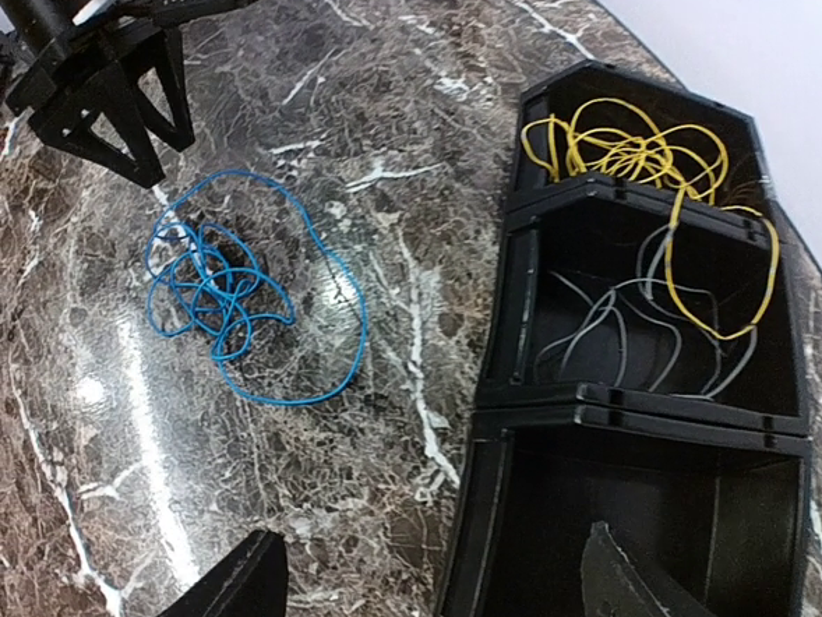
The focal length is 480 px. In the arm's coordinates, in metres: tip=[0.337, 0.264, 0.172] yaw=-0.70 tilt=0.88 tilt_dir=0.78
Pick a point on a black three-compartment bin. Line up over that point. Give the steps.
Black three-compartment bin: at (637, 429)
Going straight down, the gripper lands at: (404, 535)
Error right in the picture ≈ 0.095 m
Error up in the picture ≈ 0.042 m
Picture right, in the arm's axes = (cos(yaw), sin(yaw)) = (cos(-0.70), sin(-0.70)) = (0.765, -0.644)
Picture up, in the arm's axes = (-sin(yaw), cos(yaw)) = (0.644, 0.765)
Move = error right · picture right + error up · picture up = 0.095 · (0.765, -0.644) + 0.042 · (0.644, 0.765) = (0.100, -0.029) m
New position = tip + move = (0.337, 0.264) + (0.100, -0.029) = (0.437, 0.235) m
Length of the move = √(0.100² + (-0.029)²) = 0.104 m
Lined up already (within 0.02 m)? 0.104 ≥ 0.02, so no
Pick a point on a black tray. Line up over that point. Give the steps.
Black tray: at (708, 501)
Going straight down, the gripper lands at: (404, 535)
Error right in the picture ≈ 0.186 m
Error up in the picture ≈ 0.005 m
Picture right, in the arm's axes = (cos(yaw), sin(yaw)) = (cos(-0.70), sin(-0.70)) = (0.765, -0.644)
Picture up, in the arm's axes = (-sin(yaw), cos(yaw)) = (0.644, 0.765)
Move = error right · picture right + error up · picture up = 0.186 · (0.765, -0.644) + 0.005 · (0.644, 0.765) = (0.146, -0.116) m
New position = tip + move = (0.337, 0.264) + (0.146, -0.116) = (0.483, 0.148) m
Length of the move = √(0.146² + (-0.116)²) = 0.186 m
Lined up already (within 0.02 m)? 0.186 ≥ 0.02, so no
